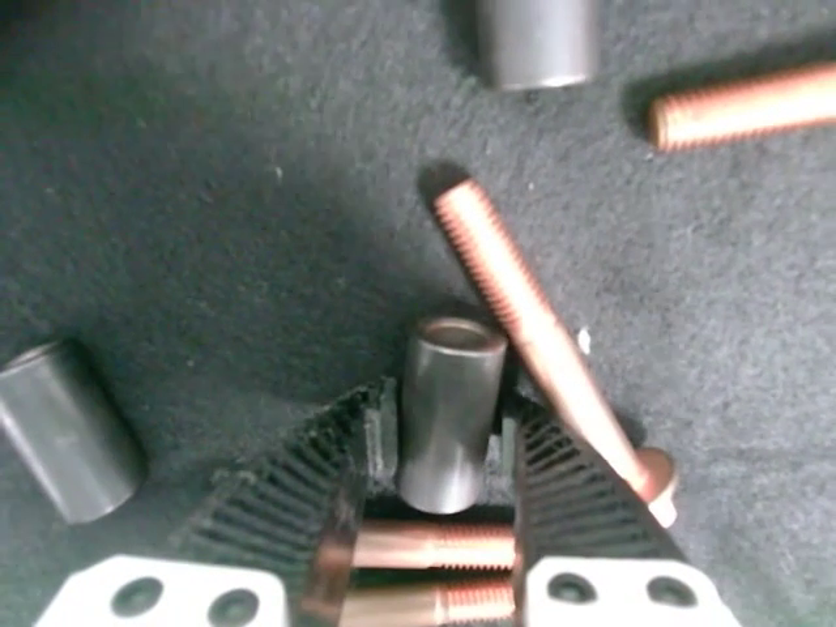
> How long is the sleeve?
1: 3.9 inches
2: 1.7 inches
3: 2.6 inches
2
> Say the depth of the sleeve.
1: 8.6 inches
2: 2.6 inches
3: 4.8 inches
3
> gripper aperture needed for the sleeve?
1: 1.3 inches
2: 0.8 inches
2
